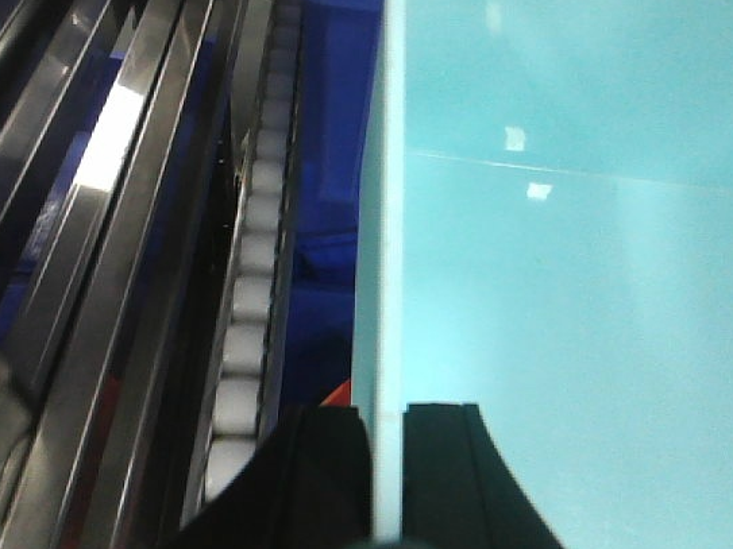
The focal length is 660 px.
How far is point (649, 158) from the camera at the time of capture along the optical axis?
0.237 meters

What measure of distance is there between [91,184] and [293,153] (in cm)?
14.1

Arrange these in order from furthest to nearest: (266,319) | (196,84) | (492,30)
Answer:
1. (196,84)
2. (266,319)
3. (492,30)

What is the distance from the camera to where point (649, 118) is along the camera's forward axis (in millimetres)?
222

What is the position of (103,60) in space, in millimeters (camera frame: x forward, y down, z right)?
(470, -151, -185)

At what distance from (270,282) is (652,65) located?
0.842ft

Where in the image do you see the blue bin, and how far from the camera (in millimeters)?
(601,298), 225 millimeters

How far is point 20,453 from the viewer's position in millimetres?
319

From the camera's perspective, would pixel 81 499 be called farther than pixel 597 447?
Yes

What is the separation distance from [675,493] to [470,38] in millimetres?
155

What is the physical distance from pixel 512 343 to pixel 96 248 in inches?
10.84

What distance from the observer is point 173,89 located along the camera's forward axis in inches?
18.63

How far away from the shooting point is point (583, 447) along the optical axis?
0.694ft

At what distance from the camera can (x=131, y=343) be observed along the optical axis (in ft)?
1.226

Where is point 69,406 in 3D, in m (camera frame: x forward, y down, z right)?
(0.335, 0.065, -0.147)

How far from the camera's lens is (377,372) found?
0.107m

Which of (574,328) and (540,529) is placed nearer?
(540,529)

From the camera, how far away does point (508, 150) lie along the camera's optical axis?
233mm
